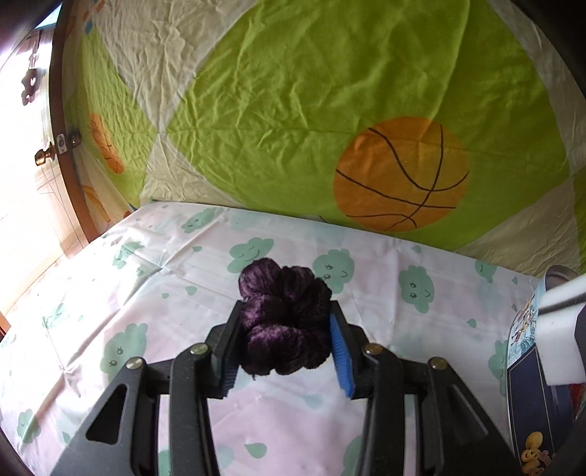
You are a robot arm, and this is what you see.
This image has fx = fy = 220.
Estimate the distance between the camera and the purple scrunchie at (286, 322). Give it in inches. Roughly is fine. 4
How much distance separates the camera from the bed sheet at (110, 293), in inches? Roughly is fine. 8
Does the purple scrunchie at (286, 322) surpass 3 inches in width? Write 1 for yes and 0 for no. 0
